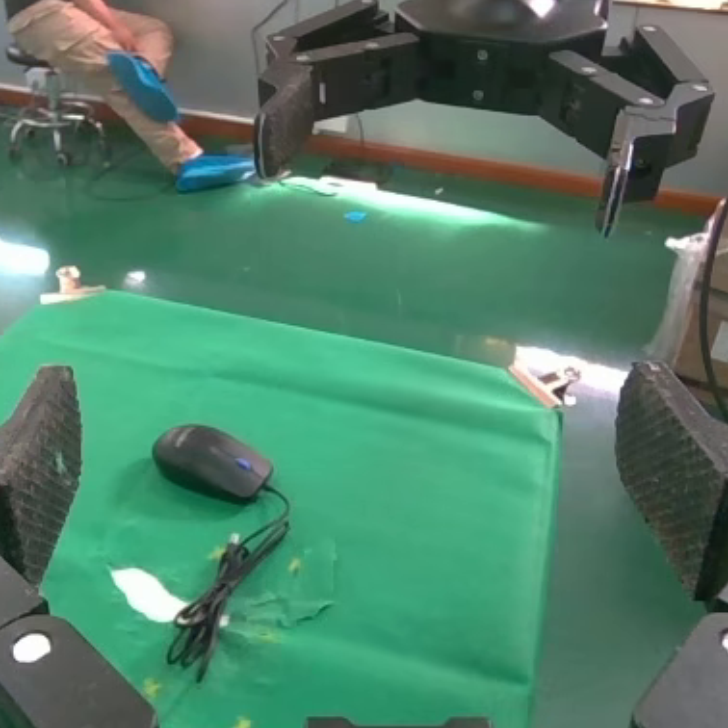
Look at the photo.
<question>Please check if the mouse @ (212, 461)'s width goes beyond 10 cm. Yes or no?</question>
<answer>No.</answer>
<question>The length of the mouse @ (212, 461) is what? Answer in centimetres. Reply in plain English.</question>
<answer>10.4 cm end to end.</answer>
<question>Report the depth value at the mouse @ (212, 461). Answer in centimetres. Reply in plain English.</question>
<answer>71.8 cm.</answer>
